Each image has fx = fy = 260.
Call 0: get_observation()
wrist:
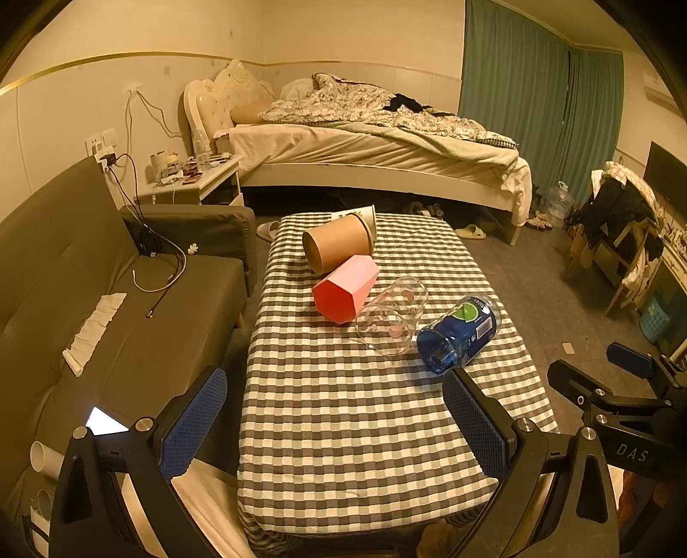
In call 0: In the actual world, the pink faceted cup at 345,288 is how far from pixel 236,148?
139.7 centimeters

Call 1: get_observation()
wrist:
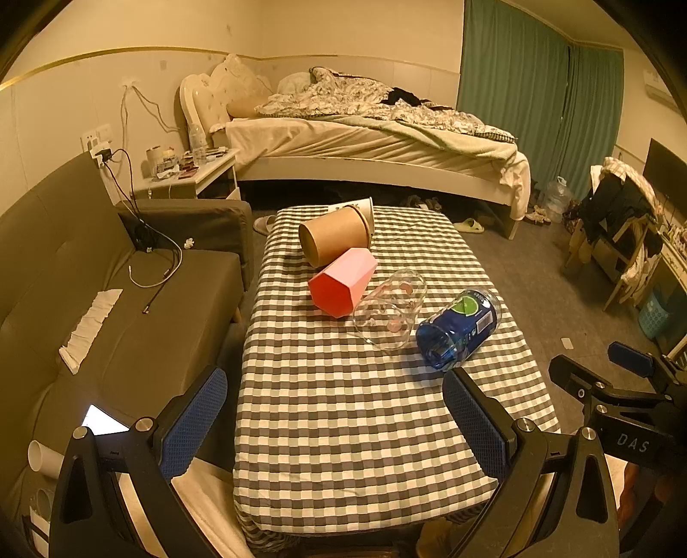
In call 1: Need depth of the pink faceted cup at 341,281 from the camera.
31.3 centimeters

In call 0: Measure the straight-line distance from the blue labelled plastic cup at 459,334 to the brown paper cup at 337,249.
21.2 centimeters

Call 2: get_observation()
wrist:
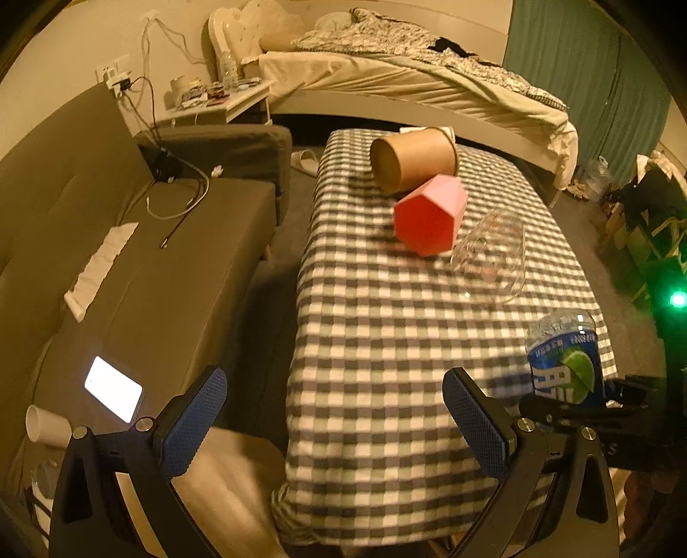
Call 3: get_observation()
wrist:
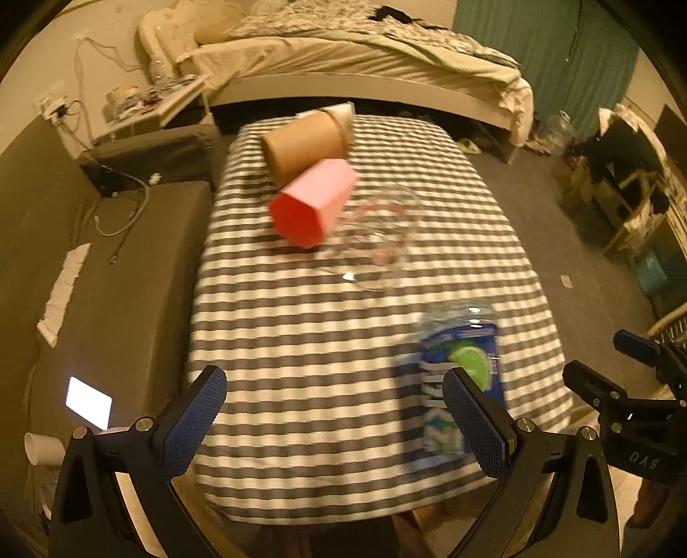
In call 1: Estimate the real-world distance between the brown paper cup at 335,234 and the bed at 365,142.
114.2 centimeters

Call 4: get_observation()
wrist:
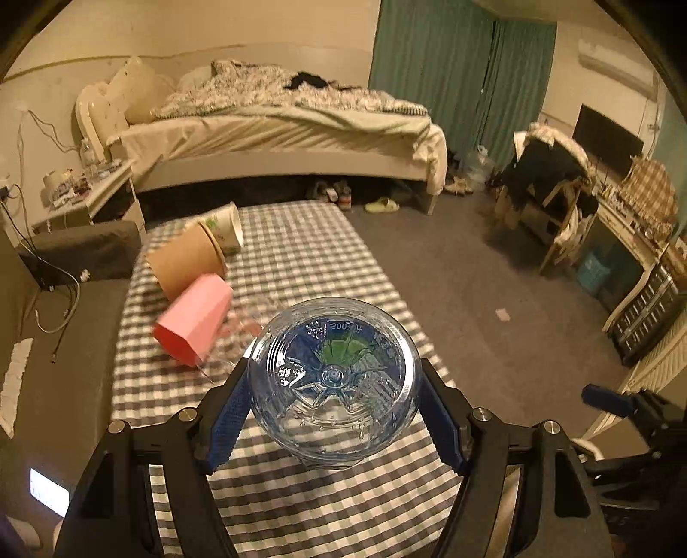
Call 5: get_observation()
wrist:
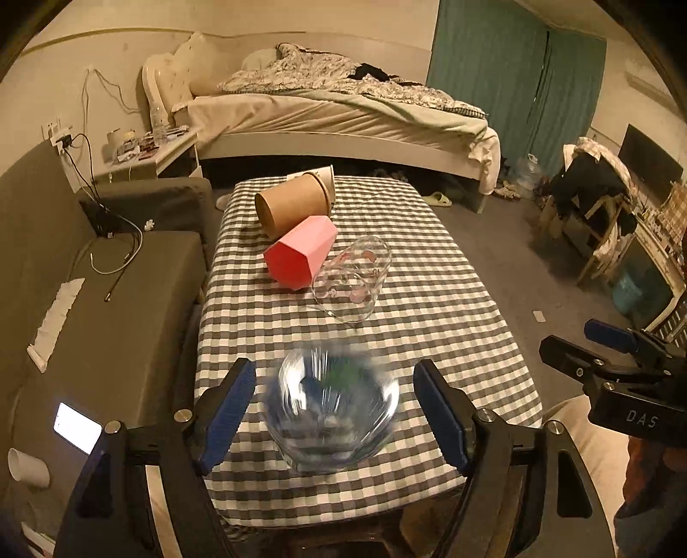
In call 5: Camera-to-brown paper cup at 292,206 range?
34.3 centimeters

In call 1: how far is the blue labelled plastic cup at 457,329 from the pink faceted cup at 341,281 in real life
14.5 centimeters

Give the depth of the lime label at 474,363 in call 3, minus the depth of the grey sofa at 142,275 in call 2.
-33.3 centimeters

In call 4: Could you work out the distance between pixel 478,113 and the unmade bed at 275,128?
306.9 centimeters

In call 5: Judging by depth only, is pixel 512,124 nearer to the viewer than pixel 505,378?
nope

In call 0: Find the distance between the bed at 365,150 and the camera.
127.2 centimeters

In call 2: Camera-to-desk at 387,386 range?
18.8 centimeters

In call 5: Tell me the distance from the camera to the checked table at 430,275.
36.9 centimeters

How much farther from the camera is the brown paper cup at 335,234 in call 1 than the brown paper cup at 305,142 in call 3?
11.8 centimeters

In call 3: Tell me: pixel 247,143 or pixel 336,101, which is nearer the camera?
pixel 247,143

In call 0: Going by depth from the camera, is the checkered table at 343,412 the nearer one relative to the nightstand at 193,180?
yep

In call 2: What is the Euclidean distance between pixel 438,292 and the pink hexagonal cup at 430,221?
6.7 centimeters

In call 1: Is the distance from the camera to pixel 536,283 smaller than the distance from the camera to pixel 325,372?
nope

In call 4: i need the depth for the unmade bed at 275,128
110.7 centimeters

